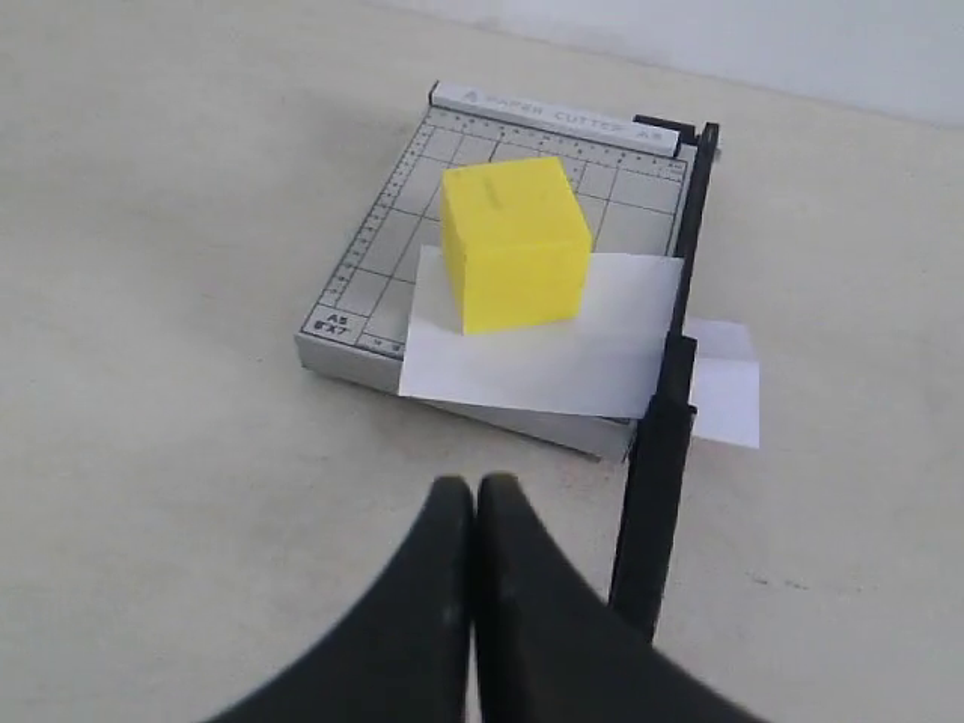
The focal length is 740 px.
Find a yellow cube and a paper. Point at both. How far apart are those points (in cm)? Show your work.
Yellow cube: pixel (517, 240), depth ≈ 33.9 cm
Paper: pixel (591, 365), depth ≈ 37.2 cm
Offset in the image plane ≈ 7.0 cm
Depth offset = 37.2 - 33.9 = 3.3 cm
Distance = sqrt(offset in the image plane^2 + depth offset^2) = sqrt(7.0^2 + 3.3^2) = 7.7 cm
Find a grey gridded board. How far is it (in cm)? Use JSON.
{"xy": [630, 192], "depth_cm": 45.1}
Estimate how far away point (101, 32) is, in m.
0.613
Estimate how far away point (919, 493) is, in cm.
37.4
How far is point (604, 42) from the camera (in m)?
0.597
